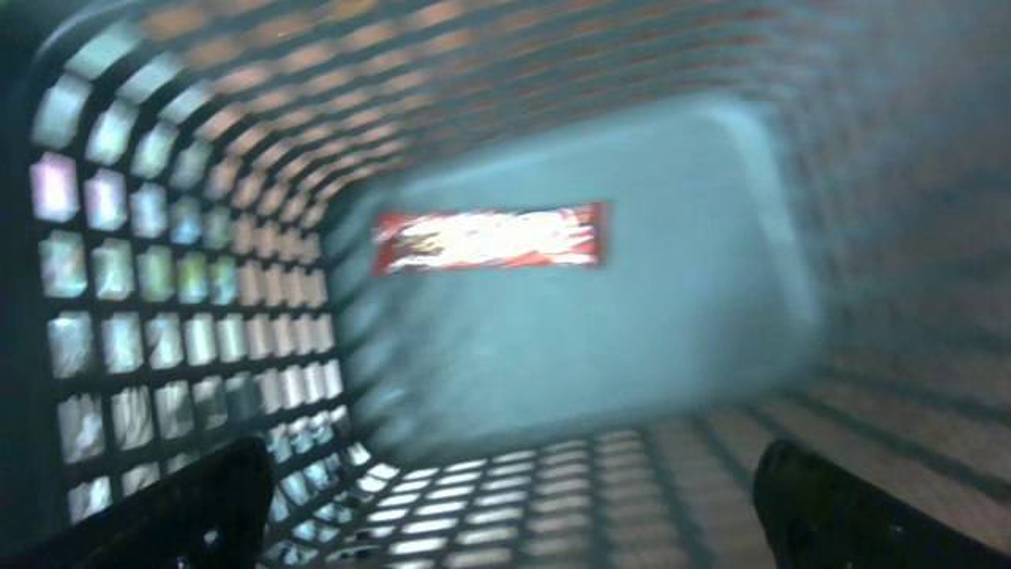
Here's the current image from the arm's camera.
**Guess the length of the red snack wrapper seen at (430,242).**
18.1 cm

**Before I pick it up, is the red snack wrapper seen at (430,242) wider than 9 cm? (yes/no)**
no

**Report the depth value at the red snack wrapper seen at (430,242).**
41.5 cm

